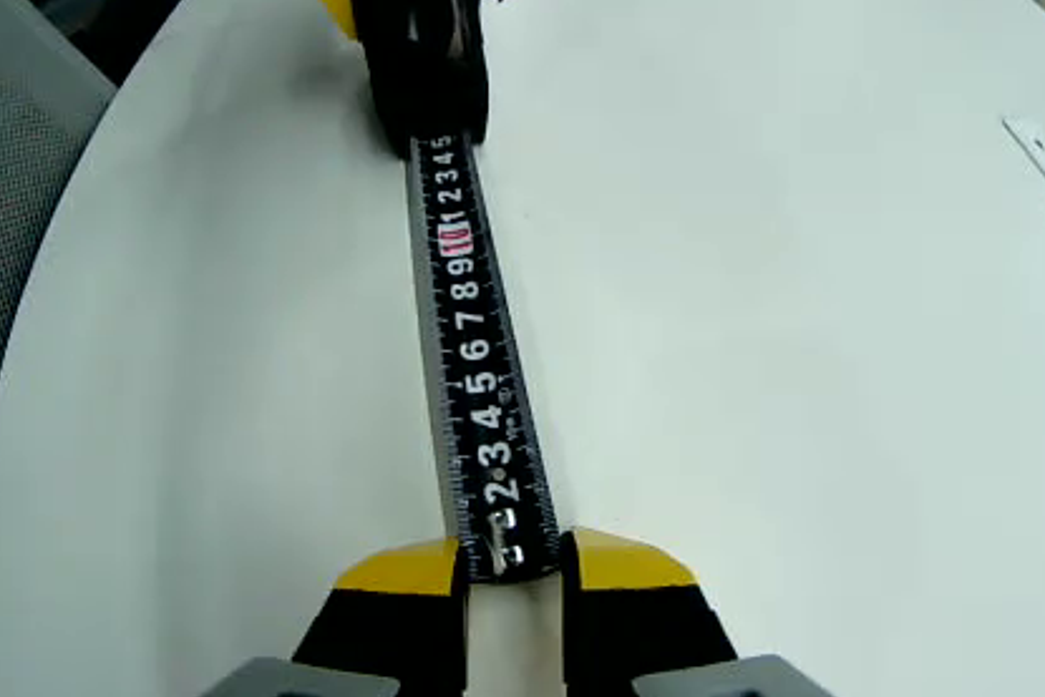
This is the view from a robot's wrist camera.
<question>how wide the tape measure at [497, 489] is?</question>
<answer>2.4cm</answer>
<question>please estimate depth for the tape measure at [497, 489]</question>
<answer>11.9cm</answer>
